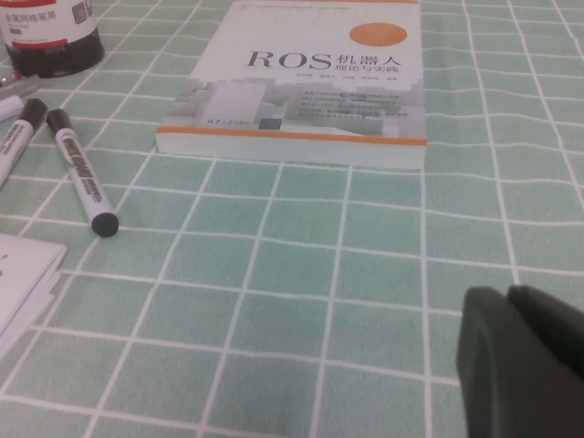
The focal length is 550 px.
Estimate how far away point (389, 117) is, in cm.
39.3
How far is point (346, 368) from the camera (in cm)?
25.7
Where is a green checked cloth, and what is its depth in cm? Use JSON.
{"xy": [265, 298], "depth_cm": 29.1}
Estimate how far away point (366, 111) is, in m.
0.40
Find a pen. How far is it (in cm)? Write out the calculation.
Pixel: (98, 209)
Edge pixels: (71, 178), (92, 167)
Apparent size = √((92 - 71)² + (178 - 167)²) = 24 px
Real size ≈ 1.5 cm
Distance from the camera = focal length · real size / apparent size = 550 · 1.5 / 24 = 34.4 cm
